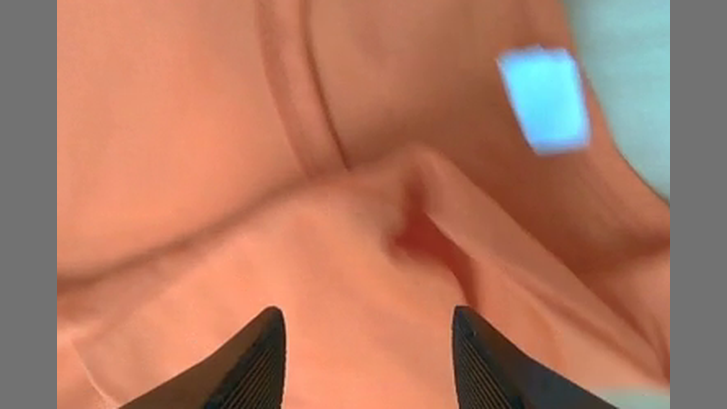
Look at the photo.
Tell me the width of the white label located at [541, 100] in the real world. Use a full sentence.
For the white label located at [541, 100], the width is 0.020 meters.
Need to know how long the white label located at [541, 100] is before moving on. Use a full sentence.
Based on the photo, the length of the white label located at [541, 100] is estimated at 0.031 meters.
